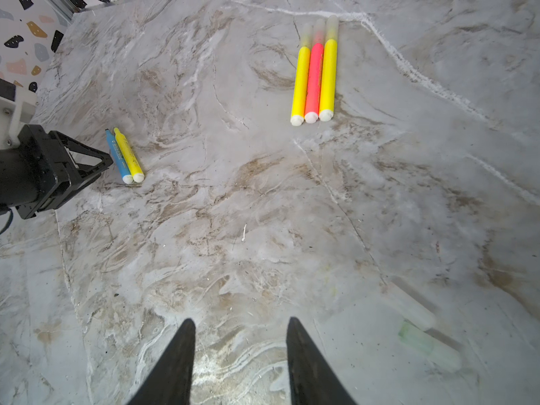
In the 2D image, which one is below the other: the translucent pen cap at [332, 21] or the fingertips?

the fingertips

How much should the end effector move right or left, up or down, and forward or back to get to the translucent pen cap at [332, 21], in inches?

4.7 to the right, 5.8 up and 11.5 forward

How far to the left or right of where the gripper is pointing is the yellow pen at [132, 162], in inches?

6.3 to the left

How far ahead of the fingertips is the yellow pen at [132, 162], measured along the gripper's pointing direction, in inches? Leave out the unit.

10.6

